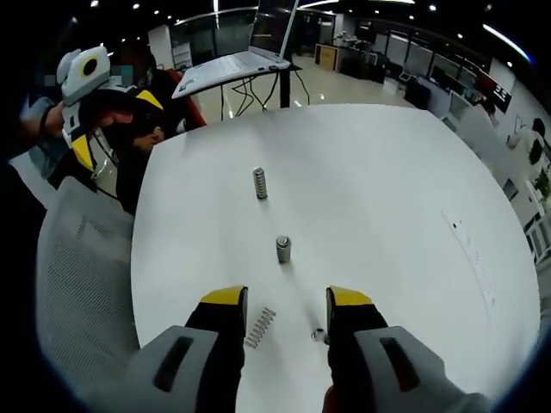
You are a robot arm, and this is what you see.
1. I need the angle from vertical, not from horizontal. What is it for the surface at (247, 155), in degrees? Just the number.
90
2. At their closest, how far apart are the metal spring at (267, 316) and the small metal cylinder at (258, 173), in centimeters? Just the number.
15
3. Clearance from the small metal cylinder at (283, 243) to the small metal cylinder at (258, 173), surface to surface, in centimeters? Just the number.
9
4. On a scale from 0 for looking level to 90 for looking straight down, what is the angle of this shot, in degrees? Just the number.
54
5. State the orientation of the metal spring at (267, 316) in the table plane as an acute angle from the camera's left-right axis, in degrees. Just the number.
62
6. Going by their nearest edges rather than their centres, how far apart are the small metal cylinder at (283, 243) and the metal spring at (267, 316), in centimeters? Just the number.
6
